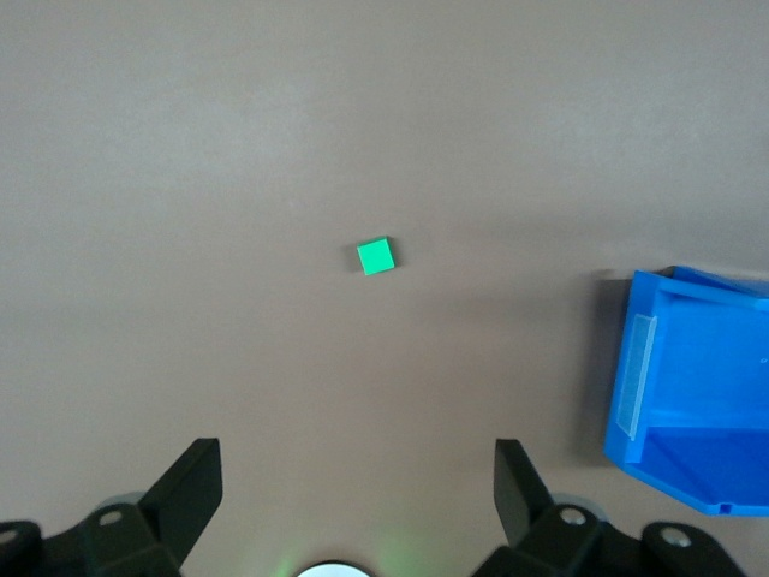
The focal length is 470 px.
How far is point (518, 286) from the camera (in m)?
0.580
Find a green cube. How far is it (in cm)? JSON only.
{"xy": [375, 253], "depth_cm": 54.9}
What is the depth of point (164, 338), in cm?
60.3
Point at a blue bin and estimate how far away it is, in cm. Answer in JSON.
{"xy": [687, 432], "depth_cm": 61.8}
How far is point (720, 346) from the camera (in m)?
0.593
